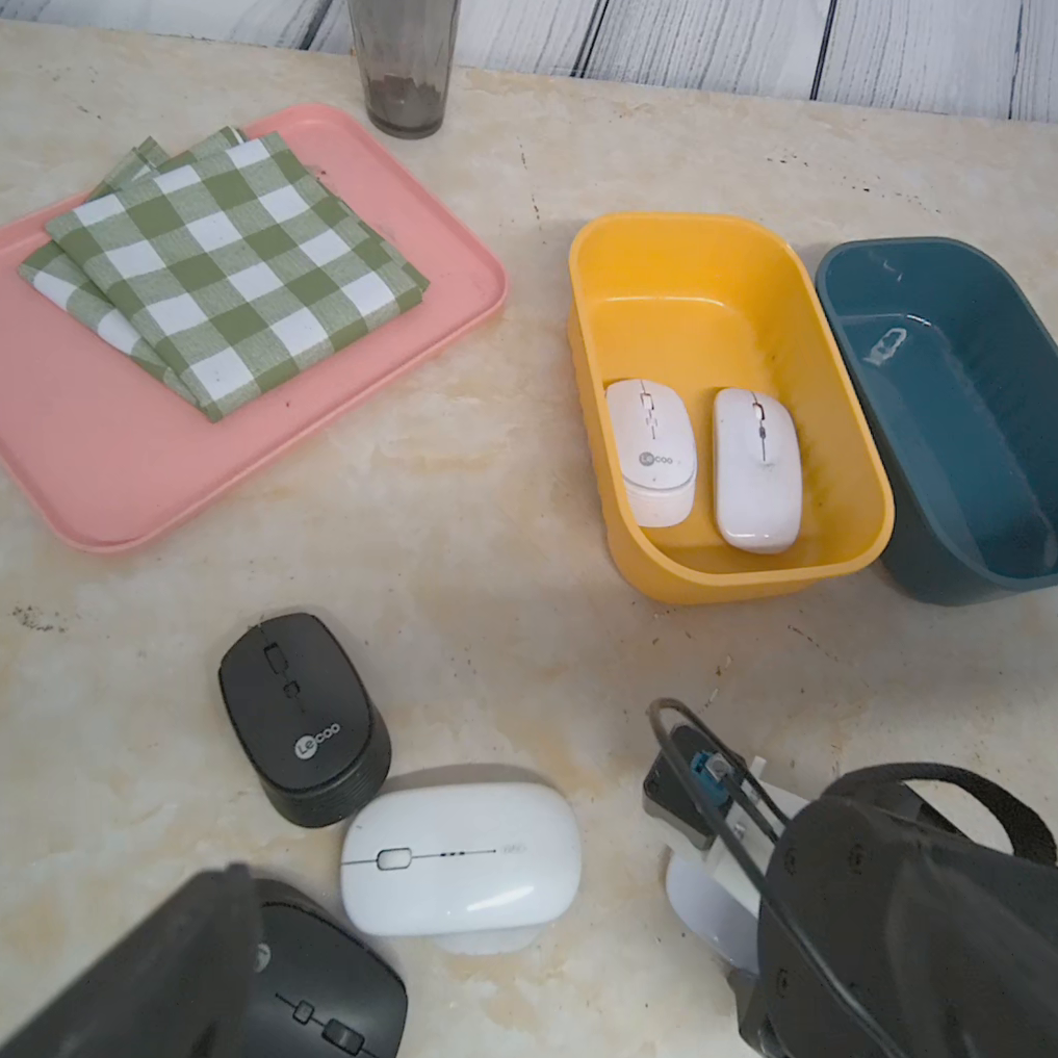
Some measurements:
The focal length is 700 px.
Query: How wide does the hand have to open to take the glossy white mouse at [645, 408]?
Result: About 49 mm across.
Query: how long is the glossy white mouse at [645, 408]
Result: I make the glossy white mouse at [645, 408] about 92 mm.
Query: Measure how far the glossy white mouse at [645, 408] and the yellow box at [693, 290] are from each other.
Result: Around 123 mm, point to point.
